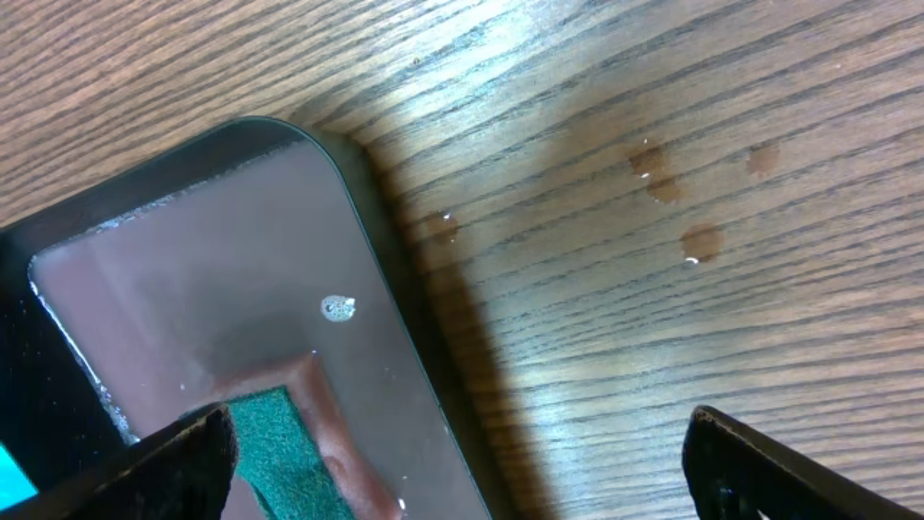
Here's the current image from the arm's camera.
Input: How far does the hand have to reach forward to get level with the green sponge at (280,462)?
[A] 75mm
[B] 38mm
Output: A
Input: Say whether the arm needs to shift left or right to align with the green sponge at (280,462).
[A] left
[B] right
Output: A
